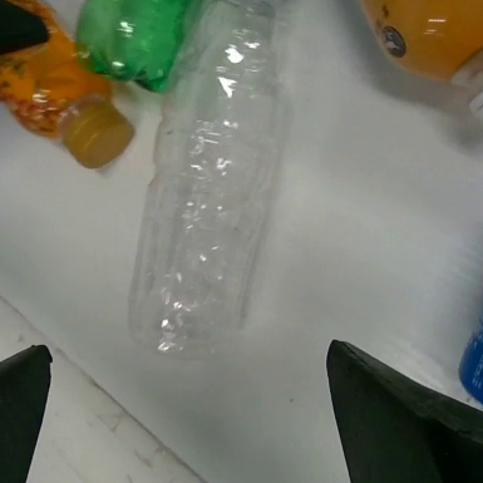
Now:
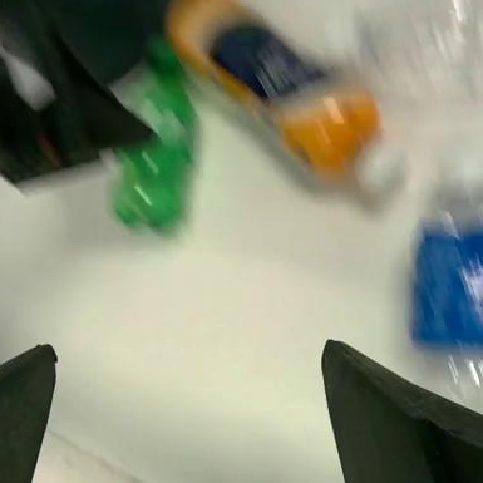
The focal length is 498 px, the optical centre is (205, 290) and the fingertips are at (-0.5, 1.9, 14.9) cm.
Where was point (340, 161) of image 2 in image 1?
[453, 68]
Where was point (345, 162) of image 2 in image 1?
[462, 74]
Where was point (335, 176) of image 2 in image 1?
[434, 88]
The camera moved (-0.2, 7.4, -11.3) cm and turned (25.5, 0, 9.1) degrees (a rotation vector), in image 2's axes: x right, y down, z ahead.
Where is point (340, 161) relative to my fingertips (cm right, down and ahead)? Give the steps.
In image 1: (453, 68)
Lens distortion: small
Without the rotation = (453, 68) rotated by (-25.5, 0, -9.1) degrees = (410, 270)
Parallax in y = 270 - 161 = 109 px
Pixels from centre = 270 - 290 = -20 px
Depth = (focal length · move down - pixels from centre · move ahead) / parallax = (498 · 7.4 - (-20) · (-11.3)) / 109 = (3685.2 - 226) / 109 = 3459.2 / 109 = 31.7 cm
Right of the camera = (x - centre x) · depth / focal length = (340 - 205) · 31.7 / 498 = 8.6 cm
Down from the camera = (y - centre y) · depth / focal length = (161 - 290) · 31.7 / 498 = -8.2 cm
Offset = (right, down, depth) - fingertips = (8.6, -8.2, 31.7) - (-0.5, 1.9, 14.9) = (9.1, -10.1, 16.8) cm
Is that point where the fingertips would close? no
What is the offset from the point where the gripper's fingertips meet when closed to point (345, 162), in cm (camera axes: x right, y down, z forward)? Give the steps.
In image 1: (462, 74)
Lens distortion: small
Without the rotation = (462, 74) rotated by (-25.5, 0, -9.1) degrees = (420, 274)
Parallax in y = 274 - 162 = 112 px
Pixels from centre = 274 - 290 = -16 px
Depth = (focal length · move down - pixels from centre · move ahead) / parallax = (498 · 7.4 - (-16) · (-11.3)) / 112 = (3685.2 - 180.8) / 112 = 3504.4 / 112 = 31.3 cm
Right of the camera = (x - centre x) · depth / focal length = (345 - 205) · 31.3 / 498 = 8.8 cm
Down from the camera = (y - centre y) · depth / focal length = (162 - 290) · 31.3 / 498 = -8.0 cm
Offset = (right, down, depth) - fingertips = (8.8, -8.0, 31.3) - (-0.5, 1.9, 14.9) = (9.3, -9.9, 16.4) cm
Is that point where the fingertips would close? no
